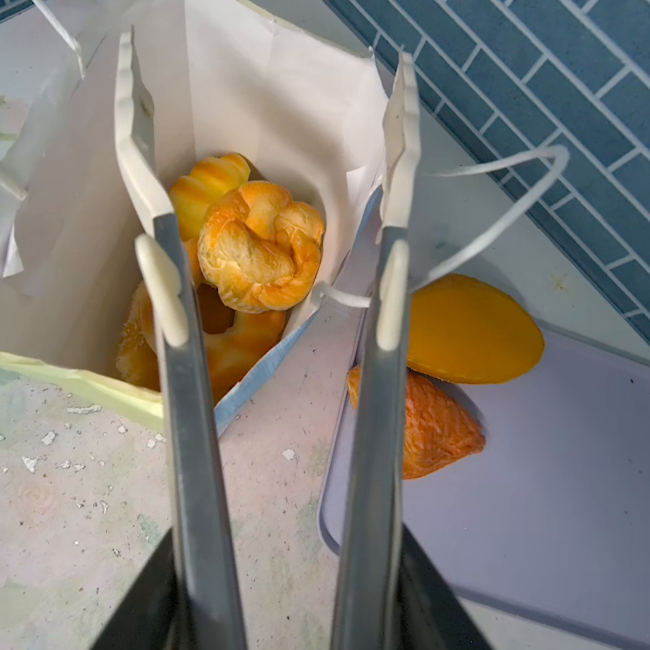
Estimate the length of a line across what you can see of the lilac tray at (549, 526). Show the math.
Actual size ≈ 28.0 cm
Edges: (528, 618), (613, 353)
Size in the image = √((613 - 528)² + (618 - 353)²) = 278 px
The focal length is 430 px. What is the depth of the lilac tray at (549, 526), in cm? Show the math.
Distance = focal length · actual size / size in the image = 430 · 28.0 / 278 = 43.3 cm
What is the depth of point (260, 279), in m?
0.255
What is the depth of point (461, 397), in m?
0.455
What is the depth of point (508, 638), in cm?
40.1
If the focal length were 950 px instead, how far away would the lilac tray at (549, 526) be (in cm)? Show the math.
Distance = focal length · actual size / size in the image = 950 · 28.0 / 278 = 95.7 cm
